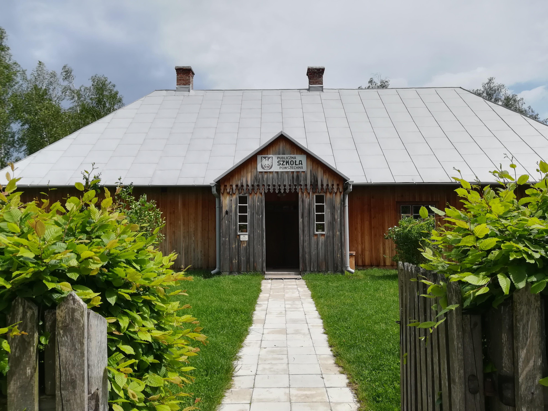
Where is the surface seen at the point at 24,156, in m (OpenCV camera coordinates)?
(-18.20, -3.59, 27.92)

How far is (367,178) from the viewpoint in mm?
13805

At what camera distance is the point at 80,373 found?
64.6 inches

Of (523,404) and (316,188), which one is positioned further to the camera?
(316,188)

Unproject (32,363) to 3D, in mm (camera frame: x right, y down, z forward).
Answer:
(-1016, 663, 1609)

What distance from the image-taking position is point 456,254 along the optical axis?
201cm

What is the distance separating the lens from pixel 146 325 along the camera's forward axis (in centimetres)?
202

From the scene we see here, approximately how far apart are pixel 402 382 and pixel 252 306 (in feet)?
17.0

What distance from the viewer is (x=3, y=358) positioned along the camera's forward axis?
5.15 feet

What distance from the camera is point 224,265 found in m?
12.5

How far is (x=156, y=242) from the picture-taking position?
3248mm

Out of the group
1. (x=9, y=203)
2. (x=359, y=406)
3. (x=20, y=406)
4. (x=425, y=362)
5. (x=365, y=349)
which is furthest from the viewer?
(x=365, y=349)

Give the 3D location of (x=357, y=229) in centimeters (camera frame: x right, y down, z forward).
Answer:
(309, 88, 1420)

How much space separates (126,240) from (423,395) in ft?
6.99

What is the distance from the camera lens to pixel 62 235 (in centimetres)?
187

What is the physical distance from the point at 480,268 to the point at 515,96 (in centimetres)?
4018

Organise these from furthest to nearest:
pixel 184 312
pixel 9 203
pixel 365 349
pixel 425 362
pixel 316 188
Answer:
pixel 316 188
pixel 184 312
pixel 365 349
pixel 425 362
pixel 9 203

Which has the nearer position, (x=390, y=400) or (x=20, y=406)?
(x=20, y=406)

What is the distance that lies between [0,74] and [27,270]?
28.7 metres

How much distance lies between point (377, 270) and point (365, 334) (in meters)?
7.81

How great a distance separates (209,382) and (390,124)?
1494cm

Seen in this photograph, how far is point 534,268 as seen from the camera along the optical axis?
1.68 meters

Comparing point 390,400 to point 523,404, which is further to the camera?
point 390,400
